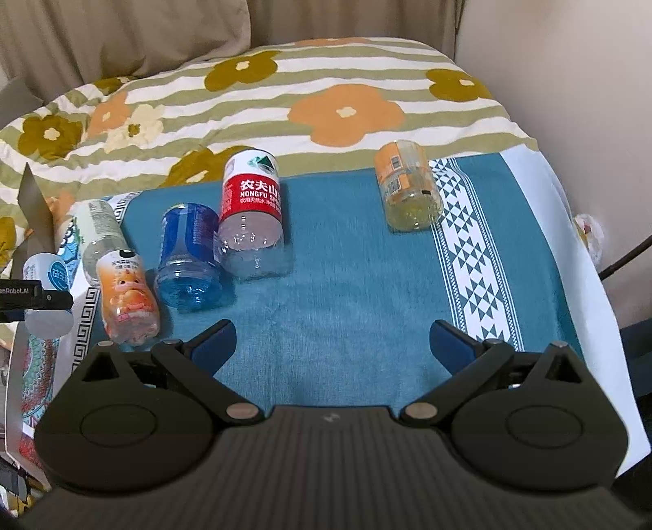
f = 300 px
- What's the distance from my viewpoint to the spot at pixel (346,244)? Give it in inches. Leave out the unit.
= 12.1
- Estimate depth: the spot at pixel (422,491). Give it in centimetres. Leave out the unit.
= 3.5
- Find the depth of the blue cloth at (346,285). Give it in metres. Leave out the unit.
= 0.284
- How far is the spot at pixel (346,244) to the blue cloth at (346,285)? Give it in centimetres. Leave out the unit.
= 4.5
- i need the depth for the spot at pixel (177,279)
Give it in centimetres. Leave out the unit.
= 23.4
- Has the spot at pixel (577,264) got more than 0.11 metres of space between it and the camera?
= yep
